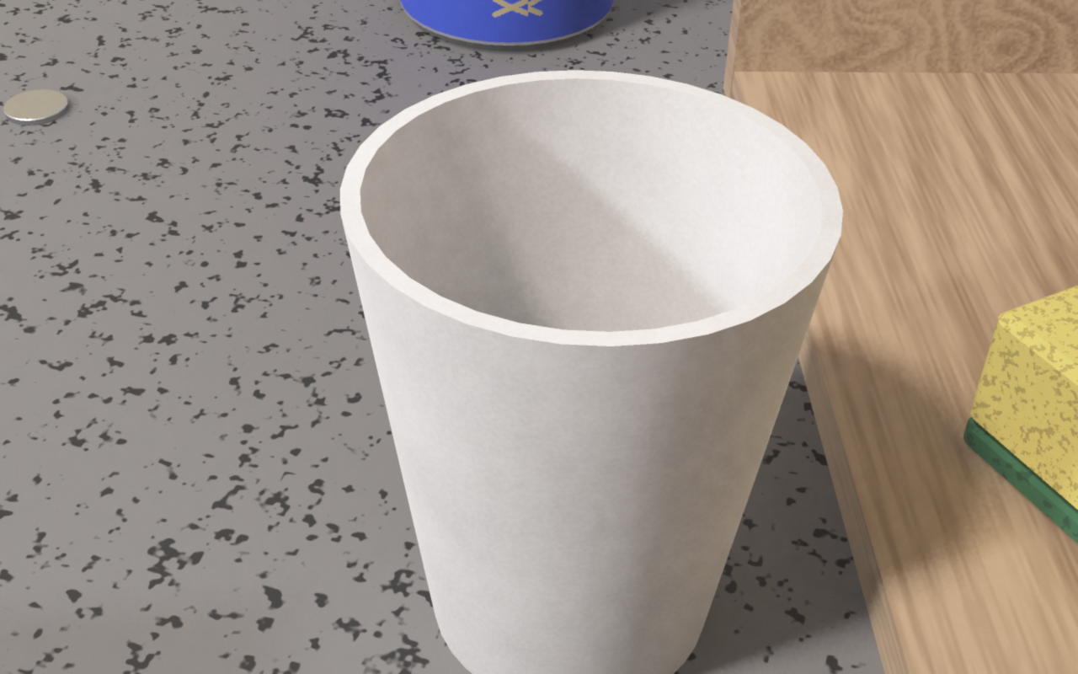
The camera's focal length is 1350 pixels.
Does the point at (624, 401) lie farther from the camera than the point at (443, 30)?
(1) No
(2) Yes
1
Does the coin near (35, 107) lie farther from the camera than the cup near (579, 432)?
(1) Yes
(2) No
1
Does the point at (717, 69) lie farther from the camera than the point at (299, 376)?
(1) No
(2) Yes
2
Does the point at (888, 269) lie farther from the camera than the point at (263, 551)?
(1) Yes
(2) No
1
Guess how far the point at (631, 496) is from the lens.
(1) 7.9 inches
(2) 3.8 inches
(3) 1.8 inches
1
Tell me how far it is between the point at (263, 551) and the point at (299, 376).
(1) 3.1 inches
(2) 2.1 inches
2
distance the point at (631, 496) and the coin near (35, 107)
(1) 21.3 inches
(2) 11.0 inches
2
